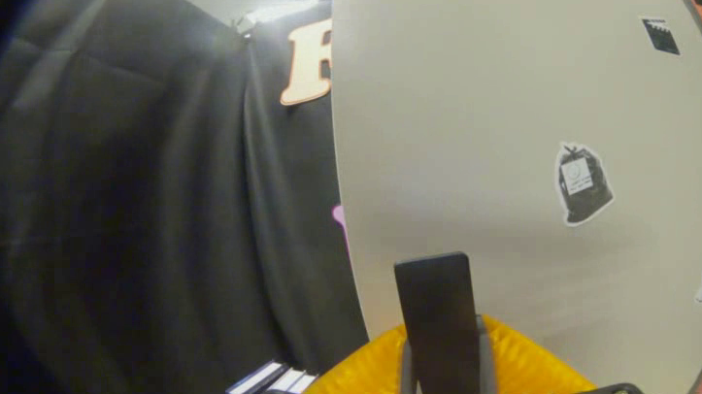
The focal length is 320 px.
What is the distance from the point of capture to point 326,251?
821mm

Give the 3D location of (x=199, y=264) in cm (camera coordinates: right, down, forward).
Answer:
(-39.1, 18.3, 71.6)

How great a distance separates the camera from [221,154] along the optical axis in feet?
2.82

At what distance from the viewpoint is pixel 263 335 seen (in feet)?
2.64

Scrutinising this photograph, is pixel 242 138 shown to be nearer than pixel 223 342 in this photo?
No

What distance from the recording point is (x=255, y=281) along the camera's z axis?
85.1cm

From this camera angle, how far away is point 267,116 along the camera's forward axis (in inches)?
35.76

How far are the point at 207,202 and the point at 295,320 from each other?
1.425ft

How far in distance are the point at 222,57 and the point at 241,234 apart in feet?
2.01

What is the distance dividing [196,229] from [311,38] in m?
0.71

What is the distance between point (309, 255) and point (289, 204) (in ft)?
0.54

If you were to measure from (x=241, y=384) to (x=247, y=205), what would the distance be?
0.57 metres

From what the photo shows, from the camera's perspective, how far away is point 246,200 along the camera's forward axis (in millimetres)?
895

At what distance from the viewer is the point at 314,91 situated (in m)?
0.85

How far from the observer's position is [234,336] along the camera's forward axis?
2.404 feet

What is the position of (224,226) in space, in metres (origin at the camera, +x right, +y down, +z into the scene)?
(-0.354, 0.089, 0.826)

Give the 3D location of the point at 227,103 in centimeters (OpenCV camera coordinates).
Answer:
(-39.8, -31.3, 88.9)

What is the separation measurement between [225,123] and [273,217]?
0.35 meters

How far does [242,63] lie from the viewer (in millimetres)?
949
